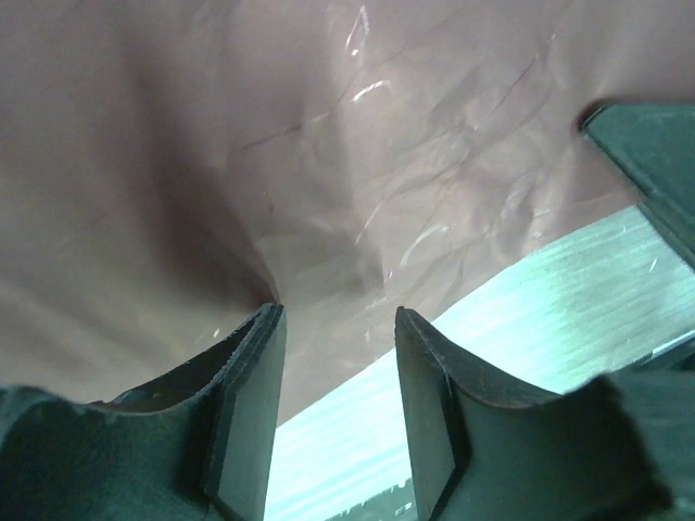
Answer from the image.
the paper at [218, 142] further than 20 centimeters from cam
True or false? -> false
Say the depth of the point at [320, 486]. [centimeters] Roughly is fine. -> 22 centimeters
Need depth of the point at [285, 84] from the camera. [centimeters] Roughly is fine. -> 12 centimeters
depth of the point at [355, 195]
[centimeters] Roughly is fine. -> 14 centimeters
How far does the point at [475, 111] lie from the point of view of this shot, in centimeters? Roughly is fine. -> 14 centimeters
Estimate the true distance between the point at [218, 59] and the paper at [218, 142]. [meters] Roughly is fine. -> 0.02 meters
